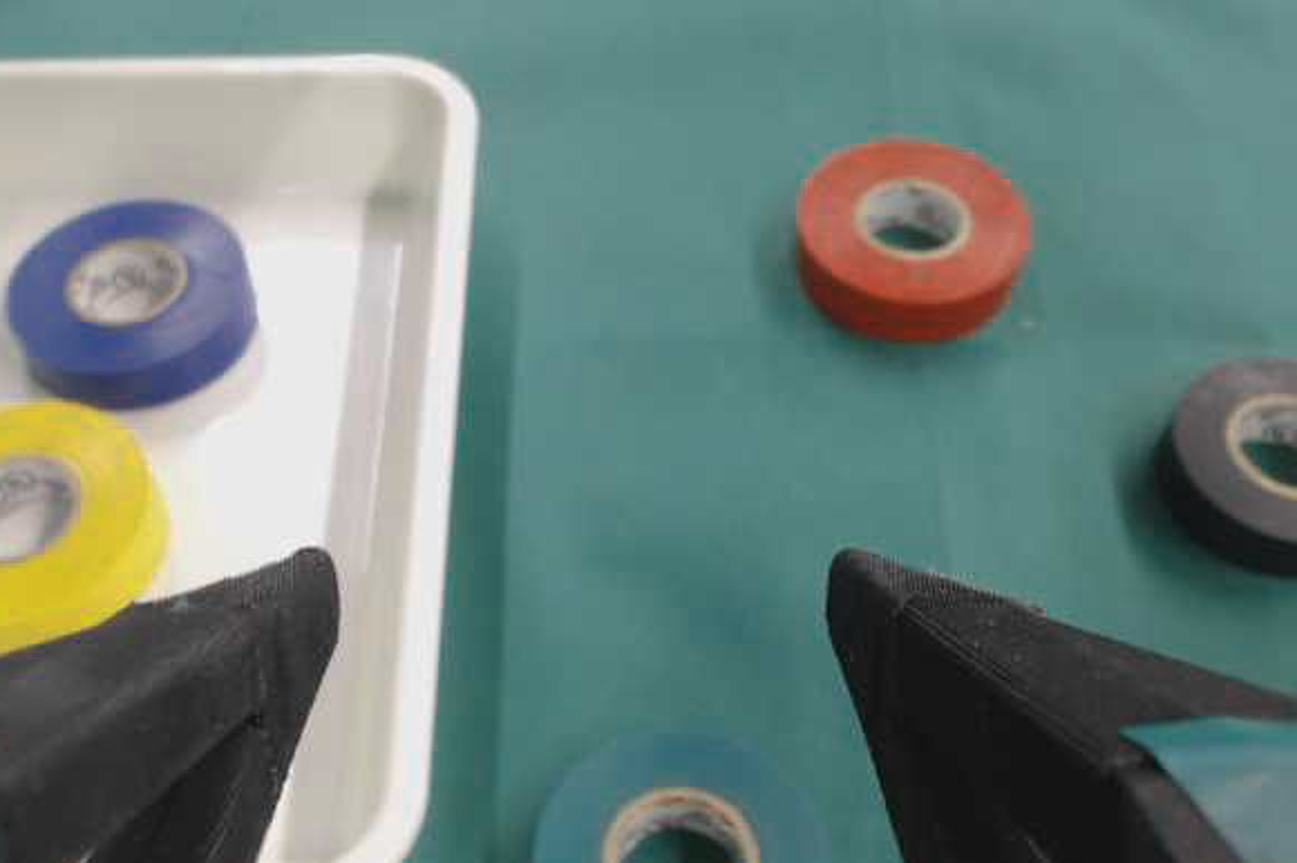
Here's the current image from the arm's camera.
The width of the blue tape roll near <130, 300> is 72 mm.
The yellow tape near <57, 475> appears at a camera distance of 413 mm.
